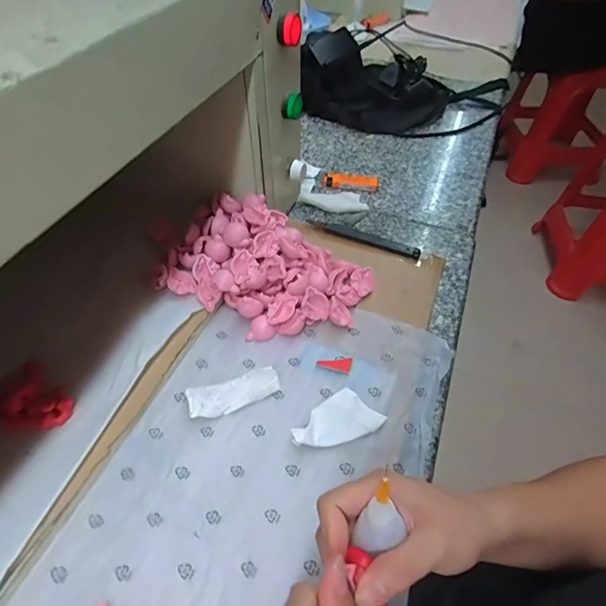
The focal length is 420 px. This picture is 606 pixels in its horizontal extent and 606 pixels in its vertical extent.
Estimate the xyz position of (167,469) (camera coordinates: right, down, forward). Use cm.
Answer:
(-11.4, 13.9, 35.0)

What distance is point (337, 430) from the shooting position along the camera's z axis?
366 millimetres

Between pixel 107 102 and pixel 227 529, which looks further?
pixel 227 529

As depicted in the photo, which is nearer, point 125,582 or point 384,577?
point 384,577

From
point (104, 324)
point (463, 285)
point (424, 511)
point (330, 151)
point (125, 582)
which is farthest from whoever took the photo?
point (330, 151)

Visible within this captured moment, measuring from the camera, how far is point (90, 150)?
239mm

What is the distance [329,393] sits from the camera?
39.7 centimetres

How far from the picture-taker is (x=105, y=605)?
0.943 feet

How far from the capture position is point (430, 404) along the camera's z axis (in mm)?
397

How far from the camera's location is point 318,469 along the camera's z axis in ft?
1.154

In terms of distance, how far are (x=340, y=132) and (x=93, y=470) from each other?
64.1 cm

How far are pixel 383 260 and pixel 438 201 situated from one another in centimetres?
17.1

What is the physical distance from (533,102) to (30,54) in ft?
8.769

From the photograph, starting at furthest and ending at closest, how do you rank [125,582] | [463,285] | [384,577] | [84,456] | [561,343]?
[561,343], [463,285], [84,456], [125,582], [384,577]

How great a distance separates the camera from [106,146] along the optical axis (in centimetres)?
24.7

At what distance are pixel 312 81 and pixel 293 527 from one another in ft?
2.295

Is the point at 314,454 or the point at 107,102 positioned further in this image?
the point at 314,454

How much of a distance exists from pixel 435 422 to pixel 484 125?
61.5cm

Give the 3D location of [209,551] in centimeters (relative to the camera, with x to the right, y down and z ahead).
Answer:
(-7.0, 18.5, 31.2)

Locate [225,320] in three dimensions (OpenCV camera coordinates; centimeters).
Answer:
(-8.4, 1.9, 45.0)

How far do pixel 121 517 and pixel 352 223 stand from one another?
42.7 cm

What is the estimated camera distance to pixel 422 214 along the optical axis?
1.958 ft

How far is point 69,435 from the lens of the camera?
0.356 meters
